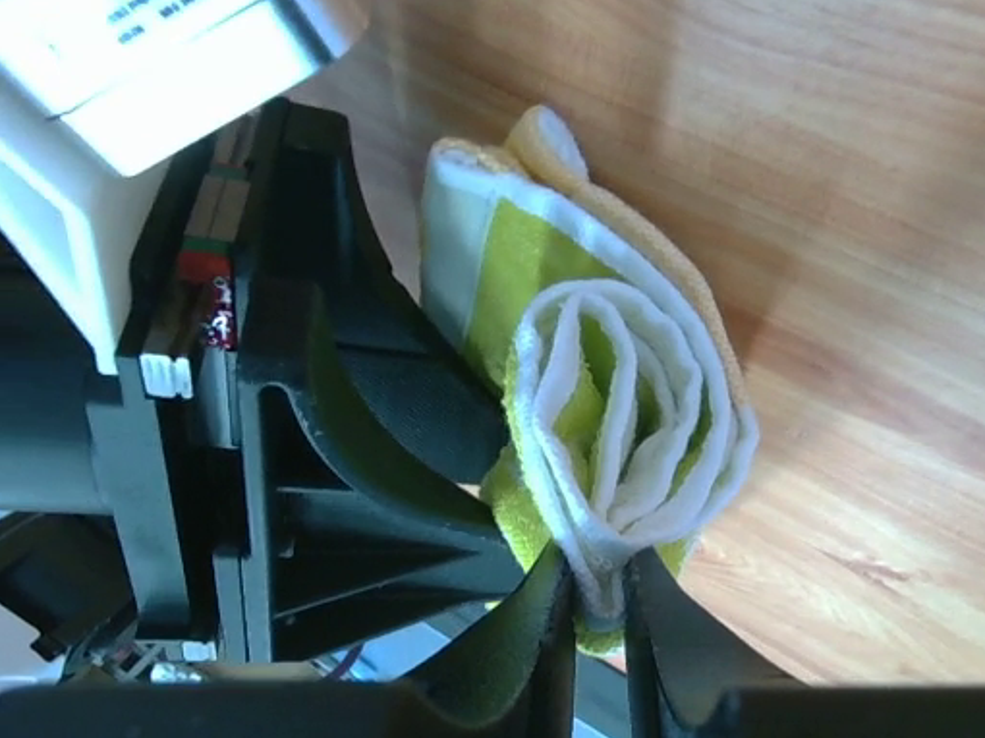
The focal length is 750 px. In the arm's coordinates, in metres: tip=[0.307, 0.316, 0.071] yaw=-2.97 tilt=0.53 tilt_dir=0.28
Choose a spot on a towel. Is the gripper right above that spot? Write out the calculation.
Towel: at (559, 290)
Going straight down, the gripper lands at: (720, 369)
Offset right in the image ~ -0.024 m
Offset up in the image ~ 0.035 m
Image right, in the arm's axes = (cos(yaw), sin(yaw)) = (cos(-2.97), sin(-2.97)) = (-0.985, -0.171)
Image up, in the arm's axes = (-sin(yaw), cos(yaw)) = (0.171, -0.985)
Move = offset right * image right + offset up * image up = -0.024 * (-0.985, -0.171) + 0.035 * (0.171, -0.985) = (0.030, -0.030) m
Target = tip + move = (0.307, 0.316) + (0.030, -0.030) = (0.337, 0.286) m
Length of the move = sqrt(0.030**2 + (-0.030)**2) = 0.042 m
Lined up (within 0.02 m)? 0.042 >= 0.02, so no
